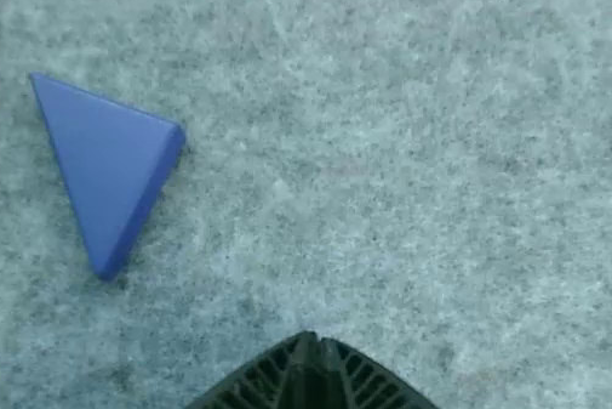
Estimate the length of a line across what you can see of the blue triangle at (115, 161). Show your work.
Real span ≈ 3.3 cm
Endpoints: (64, 178), (184, 139)
Apparent span = √((184 − 64)² + (178 − 139)²) = 126 px
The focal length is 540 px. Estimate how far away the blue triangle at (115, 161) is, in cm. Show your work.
Distance from the camera = focal length × real span ÷ apparent span = 540 × 3.3 ÷ 126 = 14.1 cm
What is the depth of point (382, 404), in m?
0.103
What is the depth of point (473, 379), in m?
0.141
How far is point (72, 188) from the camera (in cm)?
14.7
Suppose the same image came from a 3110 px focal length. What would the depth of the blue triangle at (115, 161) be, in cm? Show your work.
Distance from the camera = focal length × real span ÷ apparent span = 3110 × 3.3 ÷ 126 = 81.5 cm
